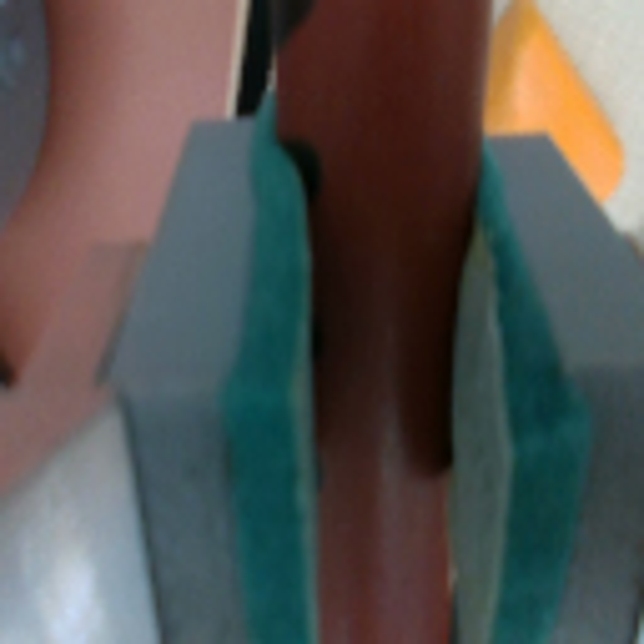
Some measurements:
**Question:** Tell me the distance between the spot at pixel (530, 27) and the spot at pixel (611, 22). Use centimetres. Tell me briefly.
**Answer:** 3.1 centimetres or so.

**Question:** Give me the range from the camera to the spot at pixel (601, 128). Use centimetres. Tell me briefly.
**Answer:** It's 21.6 centimetres away.

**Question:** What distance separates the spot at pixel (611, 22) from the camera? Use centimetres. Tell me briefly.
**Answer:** The spot at pixel (611, 22) sits about 21.2 centimetres away.

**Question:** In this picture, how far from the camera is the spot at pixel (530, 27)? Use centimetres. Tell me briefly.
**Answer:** About 20.5 centimetres.

